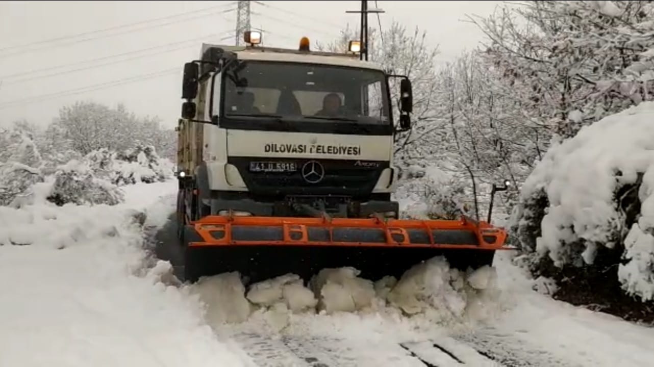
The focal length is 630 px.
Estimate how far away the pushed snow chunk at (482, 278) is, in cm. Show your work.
Edges: (467, 278), (496, 278)
Physical size ≈ 26.6 cm
Size in the image = 496 - 467 = 29 px
Depth = focal length × physical size / size in the image = 630 × 26.6 / 29 = 577.9 cm
